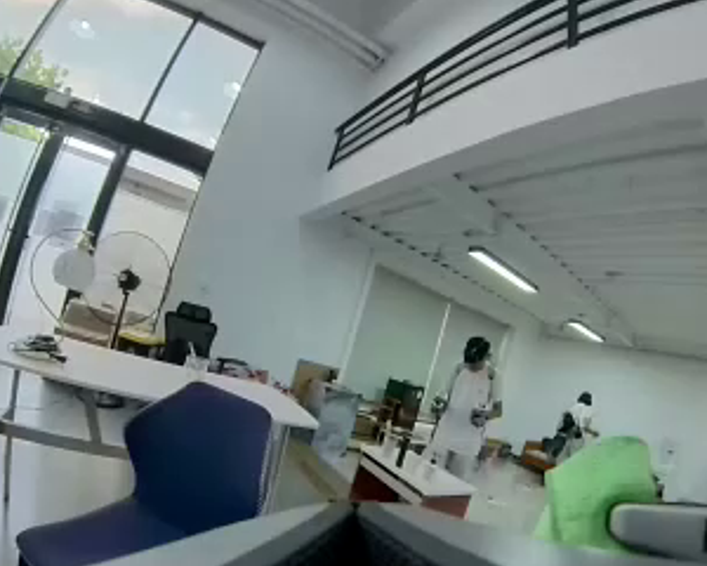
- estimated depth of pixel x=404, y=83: 3424 mm
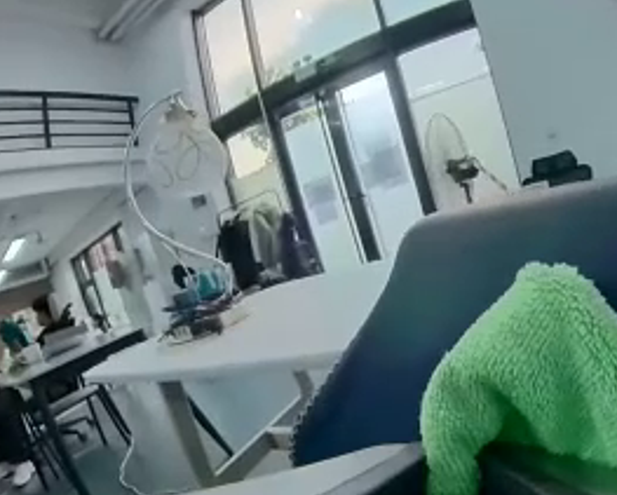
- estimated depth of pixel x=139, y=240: 5202 mm
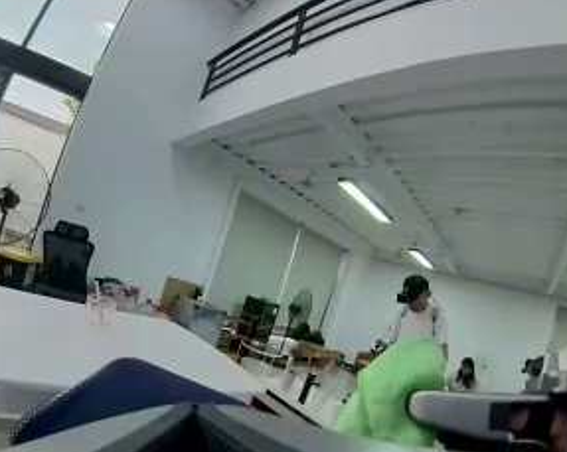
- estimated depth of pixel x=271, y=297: 5083 mm
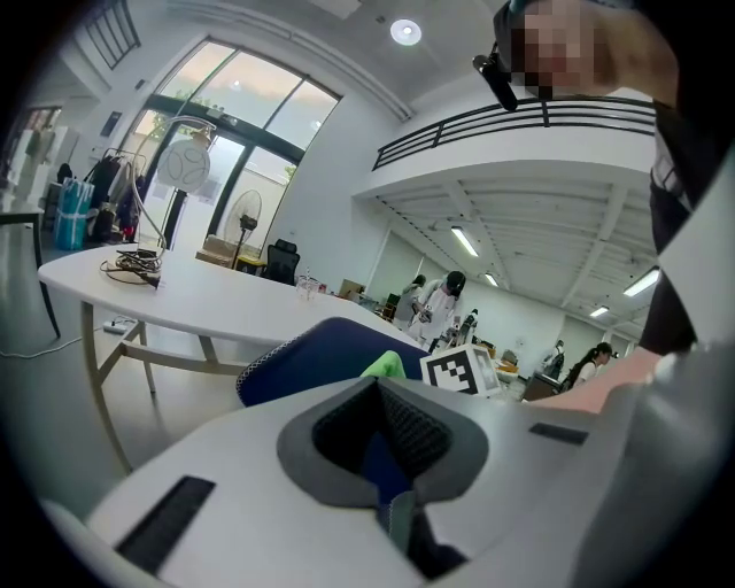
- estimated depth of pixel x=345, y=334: 339 mm
